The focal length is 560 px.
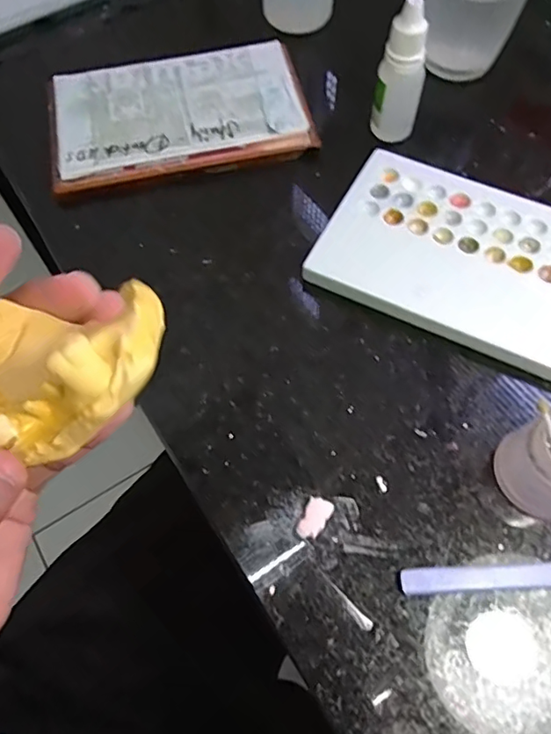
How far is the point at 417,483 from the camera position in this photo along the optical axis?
24.2cm

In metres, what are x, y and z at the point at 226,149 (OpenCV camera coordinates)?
(-0.028, -0.125, 0.318)

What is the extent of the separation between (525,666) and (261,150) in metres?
0.281

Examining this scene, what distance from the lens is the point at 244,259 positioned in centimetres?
29.7

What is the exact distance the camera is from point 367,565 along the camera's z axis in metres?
0.228

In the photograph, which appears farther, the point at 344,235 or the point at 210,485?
the point at 344,235

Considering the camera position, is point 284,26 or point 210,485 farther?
point 284,26

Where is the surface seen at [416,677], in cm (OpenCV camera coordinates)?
(5.3, 11.7, 20.9)

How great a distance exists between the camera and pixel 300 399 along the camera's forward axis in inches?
10.32

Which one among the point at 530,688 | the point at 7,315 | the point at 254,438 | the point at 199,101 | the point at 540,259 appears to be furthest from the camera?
the point at 199,101

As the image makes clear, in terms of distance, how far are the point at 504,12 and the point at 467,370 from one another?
0.723 ft

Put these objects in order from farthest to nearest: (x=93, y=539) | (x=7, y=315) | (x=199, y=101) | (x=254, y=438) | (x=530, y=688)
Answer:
(x=93, y=539)
(x=199, y=101)
(x=254, y=438)
(x=530, y=688)
(x=7, y=315)

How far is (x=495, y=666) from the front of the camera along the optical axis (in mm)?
210

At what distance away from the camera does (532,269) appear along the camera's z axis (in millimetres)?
279

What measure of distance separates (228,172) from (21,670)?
0.368 m

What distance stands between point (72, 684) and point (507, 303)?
36.7 cm

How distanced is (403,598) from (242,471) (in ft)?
0.274

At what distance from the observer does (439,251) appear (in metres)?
0.286

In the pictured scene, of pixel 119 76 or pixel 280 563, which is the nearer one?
pixel 280 563

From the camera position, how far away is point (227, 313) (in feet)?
0.934

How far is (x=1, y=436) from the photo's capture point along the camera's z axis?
0.130 m

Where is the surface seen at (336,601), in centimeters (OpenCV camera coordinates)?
(2.4, 9.4, 22.2)

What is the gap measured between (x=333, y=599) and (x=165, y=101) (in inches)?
11.39
